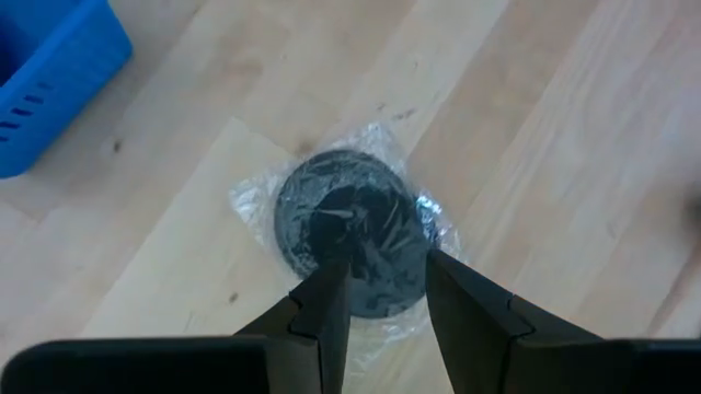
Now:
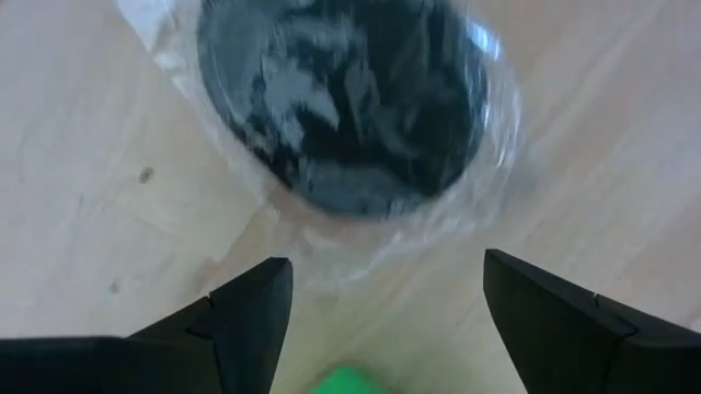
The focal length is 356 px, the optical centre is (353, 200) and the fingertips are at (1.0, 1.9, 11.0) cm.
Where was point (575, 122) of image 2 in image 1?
[497, 246]
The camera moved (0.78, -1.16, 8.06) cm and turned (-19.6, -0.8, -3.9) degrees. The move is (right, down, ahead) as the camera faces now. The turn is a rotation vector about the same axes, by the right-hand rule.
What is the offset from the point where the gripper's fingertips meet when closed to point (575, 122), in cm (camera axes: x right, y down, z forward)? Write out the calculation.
In image 1: (497, 246)
Lens distortion: small
Without the rotation = (497, 246) rotated by (19.6, 0.8, 3.9) degrees = (505, 133)
Disparity in x = 505 - 575 = -70 px
Pixels from centre = 505 - 353 = 152 px
Depth = (focal length * move right - pixels from centre * move ahead) / disparity = (356 * 0.78 - 152 * 8.06) / (-70) = (277.68 - 1225.12) / (-70) = -947.44 / (-70) = 13.5 cm
Right of the camera: about 8.5 cm
Down from the camera: about -3.1 cm
From the fingertips = (right, down, depth) - fingertips = (8.5, -3.1, 13.5) - (1.0, 1.9, 11.0) = (7.5, -5.0, 2.5) cm
Between the fingers? no
